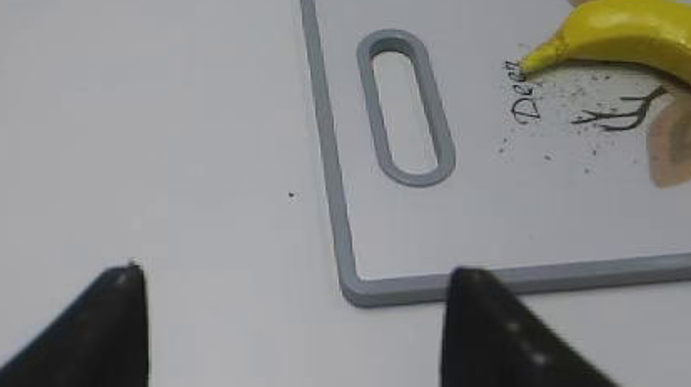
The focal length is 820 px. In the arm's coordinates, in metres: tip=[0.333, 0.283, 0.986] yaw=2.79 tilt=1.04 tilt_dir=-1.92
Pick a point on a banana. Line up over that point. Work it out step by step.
Banana: pixel (683, 45)
Where the gripper would land: below the image
Error right in the image ≈ 0.206 m
Error up in the image ≈ 0.249 m
Image right, in the arm's axes = (cos(yaw), sin(yaw)) = (cos(2.79), sin(2.79)) = (-0.939, 0.344)
Image up, in the arm's axes = (-sin(yaw), cos(yaw)) = (-0.344, -0.939)
Move = error right × image right + error up × image up = 0.206 × (-0.939, 0.344) + 0.249 × (-0.344, -0.939) = (-0.279, -0.163) m
Target = tip + move = (0.333, 0.283) + (-0.279, -0.163) = (0.054, 0.120) m
Distance to move = √((-0.279)² + (-0.163)²) = 0.323 m
Lined up to begin with (within 0.02 m)? 0.323 ≥ 0.02, so no
